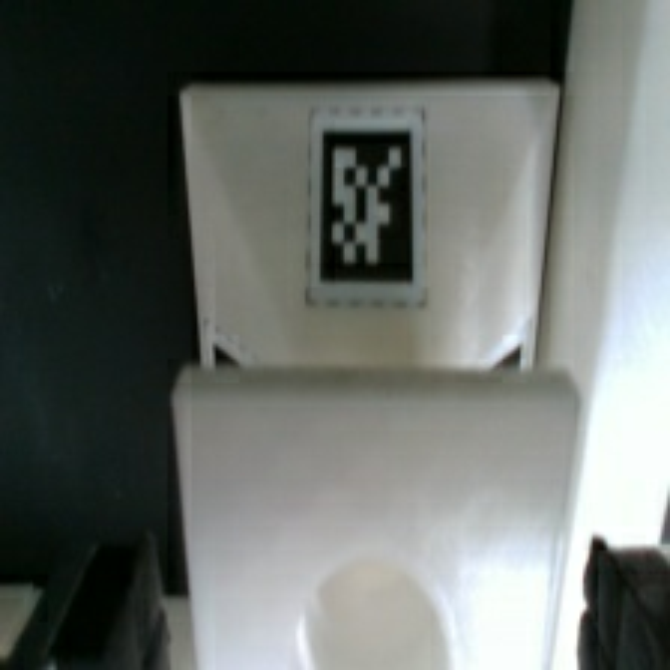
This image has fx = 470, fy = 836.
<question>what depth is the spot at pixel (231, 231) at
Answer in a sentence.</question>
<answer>Looking through the camera, the spot at pixel (231, 231) is about 11.6 cm away.</answer>
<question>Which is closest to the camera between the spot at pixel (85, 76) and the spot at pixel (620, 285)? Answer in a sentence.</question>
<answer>Out of the spot at pixel (85, 76) and the spot at pixel (620, 285), closest to the camera is the spot at pixel (620, 285).</answer>
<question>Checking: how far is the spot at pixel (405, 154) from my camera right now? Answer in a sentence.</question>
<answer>The spot at pixel (405, 154) has a depth from the camera of 11.0 cm.</answer>
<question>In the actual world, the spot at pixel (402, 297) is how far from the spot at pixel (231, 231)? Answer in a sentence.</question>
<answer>The vector from the spot at pixel (402, 297) to the spot at pixel (231, 231) has a length of 4.3 cm.</answer>
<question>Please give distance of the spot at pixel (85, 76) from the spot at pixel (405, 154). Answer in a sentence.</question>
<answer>Measured in 3D, the distance from the spot at pixel (85, 76) to the spot at pixel (405, 154) is 7.9 cm.</answer>
